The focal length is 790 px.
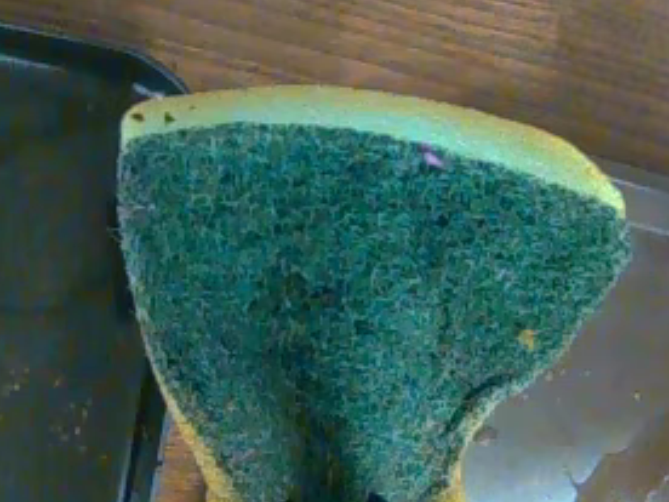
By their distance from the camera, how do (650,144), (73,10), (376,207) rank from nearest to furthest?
(376,207), (73,10), (650,144)

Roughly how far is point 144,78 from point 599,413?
169 mm

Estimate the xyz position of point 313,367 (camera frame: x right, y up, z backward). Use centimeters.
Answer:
(-0.2, -1.3, -8.5)

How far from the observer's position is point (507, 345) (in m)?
0.089

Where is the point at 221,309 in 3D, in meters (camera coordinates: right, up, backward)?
(-0.012, -0.006, -0.084)

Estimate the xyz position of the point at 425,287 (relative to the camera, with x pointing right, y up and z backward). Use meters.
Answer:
(0.010, -0.004, -0.085)

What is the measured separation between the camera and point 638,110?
0.767 feet

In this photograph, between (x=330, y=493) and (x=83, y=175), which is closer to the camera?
(x=330, y=493)

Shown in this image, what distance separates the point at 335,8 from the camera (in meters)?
0.216

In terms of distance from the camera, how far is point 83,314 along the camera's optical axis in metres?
0.217

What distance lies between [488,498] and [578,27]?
145mm

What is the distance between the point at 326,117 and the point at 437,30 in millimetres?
151

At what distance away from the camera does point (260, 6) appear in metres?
0.213

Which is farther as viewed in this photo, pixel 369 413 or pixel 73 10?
pixel 73 10

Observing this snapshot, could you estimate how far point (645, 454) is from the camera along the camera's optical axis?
252mm

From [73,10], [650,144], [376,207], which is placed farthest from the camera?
[650,144]

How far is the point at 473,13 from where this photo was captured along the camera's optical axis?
22.2cm

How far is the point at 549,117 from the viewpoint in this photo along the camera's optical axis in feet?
0.753

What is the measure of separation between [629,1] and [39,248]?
0.594ft

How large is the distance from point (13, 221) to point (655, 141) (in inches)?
7.31

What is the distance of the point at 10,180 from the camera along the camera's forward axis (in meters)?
0.209

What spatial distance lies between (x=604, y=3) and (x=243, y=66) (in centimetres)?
10.6
